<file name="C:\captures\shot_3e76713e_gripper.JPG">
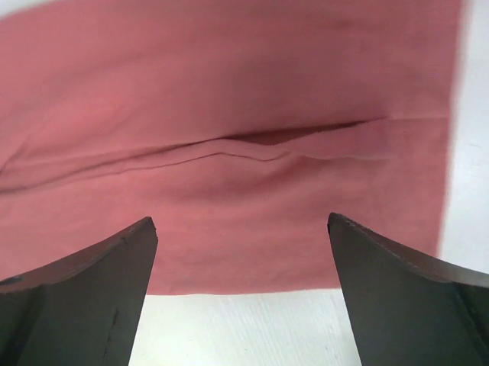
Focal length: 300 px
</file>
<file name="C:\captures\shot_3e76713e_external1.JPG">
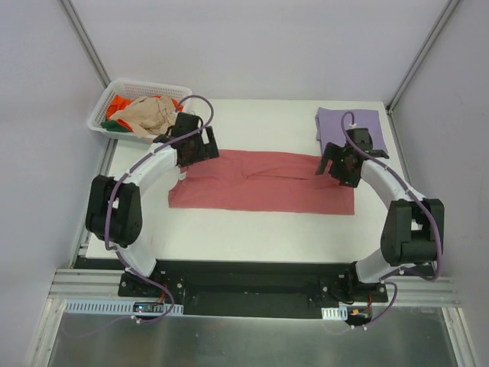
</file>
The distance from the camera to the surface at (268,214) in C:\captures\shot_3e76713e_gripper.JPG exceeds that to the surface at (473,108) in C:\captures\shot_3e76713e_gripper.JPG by 5.8 cm.
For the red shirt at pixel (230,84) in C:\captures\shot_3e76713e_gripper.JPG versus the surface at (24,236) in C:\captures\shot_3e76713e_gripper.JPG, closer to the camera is the red shirt at pixel (230,84) in C:\captures\shot_3e76713e_gripper.JPG.
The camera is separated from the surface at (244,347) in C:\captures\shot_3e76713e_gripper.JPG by 28.6 cm.
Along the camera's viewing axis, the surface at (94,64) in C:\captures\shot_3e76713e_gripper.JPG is 21.3 cm out.
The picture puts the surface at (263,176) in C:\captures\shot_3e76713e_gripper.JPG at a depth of 21.0 cm.
